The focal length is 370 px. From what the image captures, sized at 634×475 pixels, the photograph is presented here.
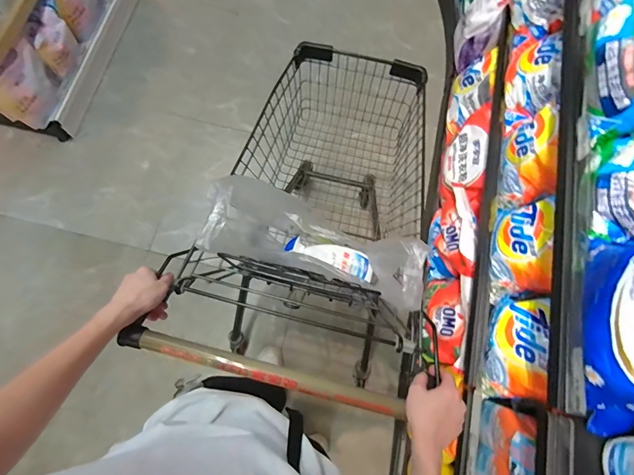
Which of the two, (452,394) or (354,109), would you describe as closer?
(452,394)

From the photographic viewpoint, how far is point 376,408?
511mm

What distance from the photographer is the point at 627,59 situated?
0.584 meters

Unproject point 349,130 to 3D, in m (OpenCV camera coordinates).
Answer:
(0.099, -0.326, 1.122)

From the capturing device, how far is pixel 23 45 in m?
1.307

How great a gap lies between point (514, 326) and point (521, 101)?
2.009 ft

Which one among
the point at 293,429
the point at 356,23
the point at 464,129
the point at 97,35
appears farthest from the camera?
the point at 356,23

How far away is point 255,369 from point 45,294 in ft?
4.614

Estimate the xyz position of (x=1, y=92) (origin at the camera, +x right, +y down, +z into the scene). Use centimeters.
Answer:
(-110.6, -51.0, 129.0)

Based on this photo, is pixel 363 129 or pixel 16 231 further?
pixel 16 231

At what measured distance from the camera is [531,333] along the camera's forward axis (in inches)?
30.78

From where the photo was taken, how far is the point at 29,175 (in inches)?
62.08

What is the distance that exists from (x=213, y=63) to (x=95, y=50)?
0.502 meters

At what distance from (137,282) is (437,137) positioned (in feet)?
4.529

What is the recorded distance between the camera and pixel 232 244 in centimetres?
93.2

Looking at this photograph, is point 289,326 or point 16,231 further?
point 16,231

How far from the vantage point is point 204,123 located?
1.704 m

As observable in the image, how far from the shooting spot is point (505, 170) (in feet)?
3.117

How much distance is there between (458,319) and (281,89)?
0.787 metres

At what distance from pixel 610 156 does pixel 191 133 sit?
156.3cm

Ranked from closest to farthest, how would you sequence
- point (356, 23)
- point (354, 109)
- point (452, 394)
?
point (452, 394) < point (354, 109) < point (356, 23)

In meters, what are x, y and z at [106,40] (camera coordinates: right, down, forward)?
(-0.954, -0.894, 1.669)

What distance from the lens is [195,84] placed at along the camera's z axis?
1785mm
